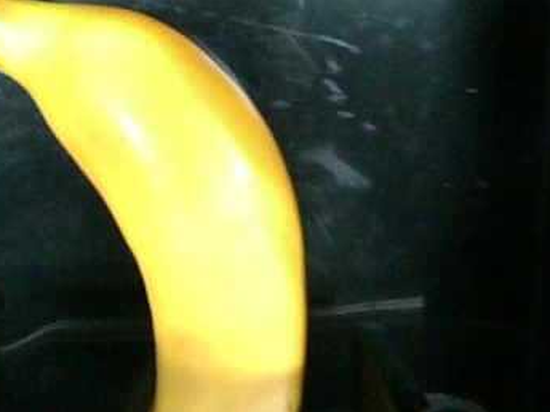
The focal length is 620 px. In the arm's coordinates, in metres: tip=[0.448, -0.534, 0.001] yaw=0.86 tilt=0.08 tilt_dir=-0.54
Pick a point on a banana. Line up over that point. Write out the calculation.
Banana: pixel (192, 253)
Going straight down, the gripper lands at: (175, 365)
Error right in the image ≈ 0.007 m
Error up in the image ≈ 0.044 m
Image right, in the arm's axes = (cos(yaw), sin(yaw)) = (cos(0.86), sin(0.86)) = (0.652, 0.758)
Image up, in the arm's axes = (-sin(yaw), cos(yaw)) = (-0.758, 0.652)
Move = error right × image right + error up × image up = 0.007 × (0.652, 0.758) + 0.044 × (-0.758, 0.652) = (-0.029, 0.034) m
New position = tip + move = (0.448, -0.534) + (-0.029, 0.034) = (0.419, -0.500) m
Length of the move = √((-0.029)² + 0.034²) = 0.045 m
Lined up before moving (within 0.02 m)? 0.045 ≥ 0.02, so no
